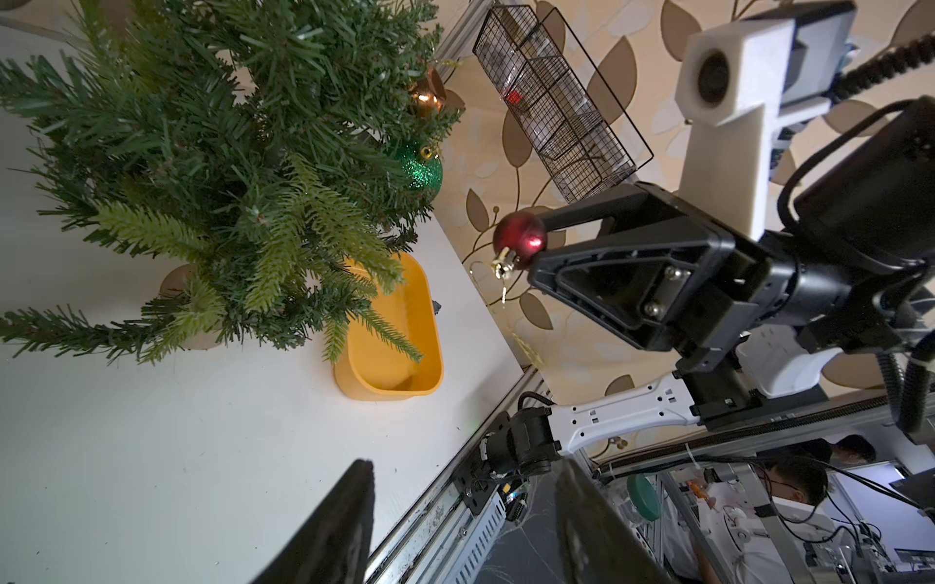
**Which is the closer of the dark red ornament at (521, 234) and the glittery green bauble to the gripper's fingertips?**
dark red ornament

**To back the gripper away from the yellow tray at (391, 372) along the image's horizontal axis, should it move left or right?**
right

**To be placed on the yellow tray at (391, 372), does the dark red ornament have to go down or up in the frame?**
down

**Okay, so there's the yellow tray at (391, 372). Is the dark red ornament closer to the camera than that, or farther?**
closer

